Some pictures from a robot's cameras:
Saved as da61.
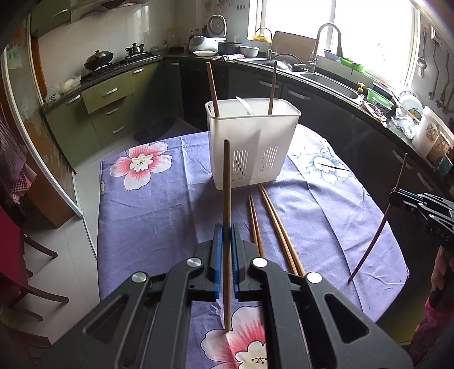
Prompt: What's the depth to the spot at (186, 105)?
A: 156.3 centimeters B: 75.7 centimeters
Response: A

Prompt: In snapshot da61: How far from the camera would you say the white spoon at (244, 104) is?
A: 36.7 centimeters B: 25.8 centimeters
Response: B

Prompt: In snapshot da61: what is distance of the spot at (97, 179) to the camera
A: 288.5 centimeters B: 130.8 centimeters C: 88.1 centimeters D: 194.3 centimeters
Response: B

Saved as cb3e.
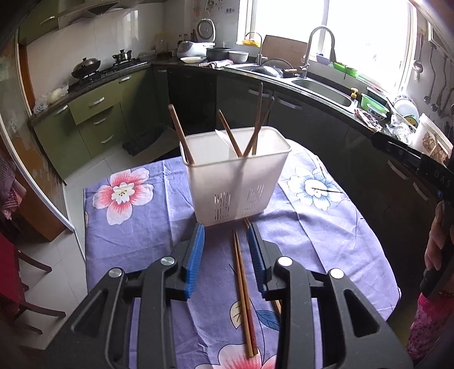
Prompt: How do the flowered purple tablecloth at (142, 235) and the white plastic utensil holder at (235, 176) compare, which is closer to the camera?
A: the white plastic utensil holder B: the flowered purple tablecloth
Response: A

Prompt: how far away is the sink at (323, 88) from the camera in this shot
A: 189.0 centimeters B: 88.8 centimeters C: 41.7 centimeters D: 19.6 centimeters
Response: B

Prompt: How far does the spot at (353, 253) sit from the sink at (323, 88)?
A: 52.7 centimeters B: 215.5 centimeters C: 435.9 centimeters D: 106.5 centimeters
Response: D

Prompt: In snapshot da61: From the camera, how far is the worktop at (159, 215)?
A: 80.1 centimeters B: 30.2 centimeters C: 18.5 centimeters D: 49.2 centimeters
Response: B

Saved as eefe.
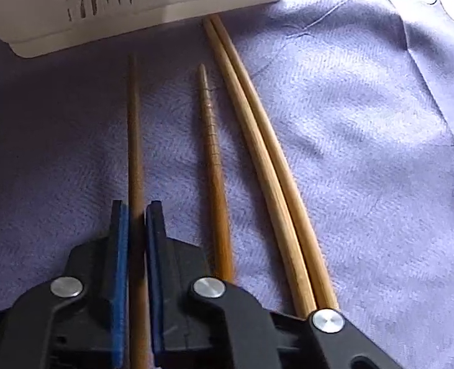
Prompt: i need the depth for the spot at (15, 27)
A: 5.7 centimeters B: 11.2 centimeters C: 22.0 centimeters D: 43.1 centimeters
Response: B

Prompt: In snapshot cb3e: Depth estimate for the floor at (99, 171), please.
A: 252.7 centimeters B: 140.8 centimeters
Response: B

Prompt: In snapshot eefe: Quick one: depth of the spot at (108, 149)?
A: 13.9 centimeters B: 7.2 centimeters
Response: A

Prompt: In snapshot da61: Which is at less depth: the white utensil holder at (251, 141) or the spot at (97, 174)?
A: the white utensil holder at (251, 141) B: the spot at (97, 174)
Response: A

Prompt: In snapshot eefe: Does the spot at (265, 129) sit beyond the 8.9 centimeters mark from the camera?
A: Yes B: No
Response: A

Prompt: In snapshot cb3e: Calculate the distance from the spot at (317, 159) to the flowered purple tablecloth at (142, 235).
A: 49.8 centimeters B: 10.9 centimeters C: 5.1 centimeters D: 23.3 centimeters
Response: A

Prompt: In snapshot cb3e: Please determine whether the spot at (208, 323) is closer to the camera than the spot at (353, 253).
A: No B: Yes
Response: B

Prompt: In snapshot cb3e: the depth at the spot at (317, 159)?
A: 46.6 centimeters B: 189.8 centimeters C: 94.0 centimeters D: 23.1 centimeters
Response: A

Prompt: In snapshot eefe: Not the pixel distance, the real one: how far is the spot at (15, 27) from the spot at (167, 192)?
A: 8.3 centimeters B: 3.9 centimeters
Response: A

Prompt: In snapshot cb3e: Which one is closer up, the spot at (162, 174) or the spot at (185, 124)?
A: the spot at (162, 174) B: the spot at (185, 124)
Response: A

